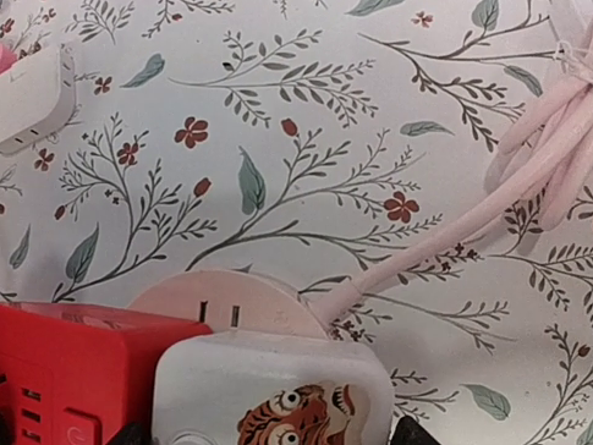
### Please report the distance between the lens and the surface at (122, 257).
Around 0.189 meters.

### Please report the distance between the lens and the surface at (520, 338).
Around 0.161 meters.

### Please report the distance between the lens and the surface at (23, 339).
Around 0.094 meters.

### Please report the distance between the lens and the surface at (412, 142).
Around 0.183 meters.

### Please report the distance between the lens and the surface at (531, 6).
Around 0.189 meters.

